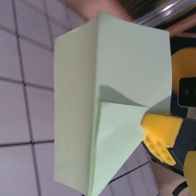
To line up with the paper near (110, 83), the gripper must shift right.
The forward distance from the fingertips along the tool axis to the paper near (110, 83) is 4.4 inches.
